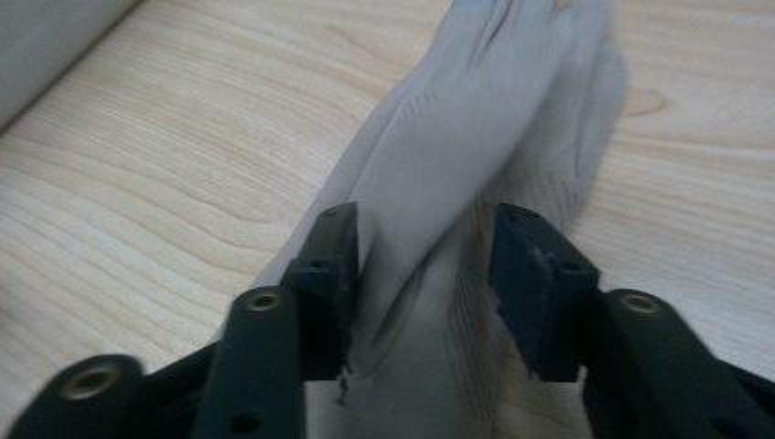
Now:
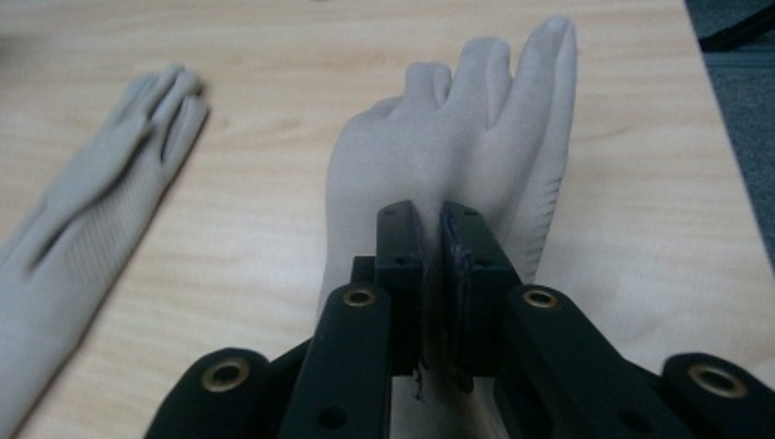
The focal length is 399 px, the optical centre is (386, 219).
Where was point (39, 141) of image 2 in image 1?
[290, 59]
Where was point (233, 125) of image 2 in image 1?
[676, 108]
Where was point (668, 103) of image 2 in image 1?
out of view
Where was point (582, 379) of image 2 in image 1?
on the gripper
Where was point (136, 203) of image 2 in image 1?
hidden
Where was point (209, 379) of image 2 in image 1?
on the gripper
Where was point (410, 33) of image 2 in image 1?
out of view
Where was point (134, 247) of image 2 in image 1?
hidden
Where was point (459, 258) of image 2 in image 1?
on the gripper
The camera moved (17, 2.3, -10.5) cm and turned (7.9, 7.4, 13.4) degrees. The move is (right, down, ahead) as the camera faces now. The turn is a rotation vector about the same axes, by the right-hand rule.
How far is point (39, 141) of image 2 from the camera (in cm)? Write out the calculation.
Same point in image 1: (290, 59)
Lens distortion: small
With the camera's turn undone = (290, 59) rotated by (-7.9, -7.4, -13.4) degrees = (210, 146)
Parallax in x = 210 − 39 = 171 px
Pixels from centre = 210 − 386 = -176 px
Depth = (focal length × move right − pixels from centre × move ahead) ÷ parallax = (399 × 17 − (-176) × (-10.5)) ÷ 171 = (6783 − 1848) ÷ 171 = 4935 ÷ 171 = 28.9 cm
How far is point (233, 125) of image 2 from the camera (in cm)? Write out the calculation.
Same point in image 1: (676, 108)
Lens distortion: small
With the camera's turn undone = (676, 108) rotated by (-7.9, -7.4, -13.4) degrees = (572, 120)
Parallax in x = 572 − 233 = 339 px
Pixels from centre = 572 − 386 = 186 px
Depth = (focal length × move right − pixels from centre × move ahead) ÷ parallax = (399 × 17 − 186 × (-10.5)) ÷ 339 = (6783 − (-1953)) ÷ 339 = 8736 ÷ 339 = 25.8 cm
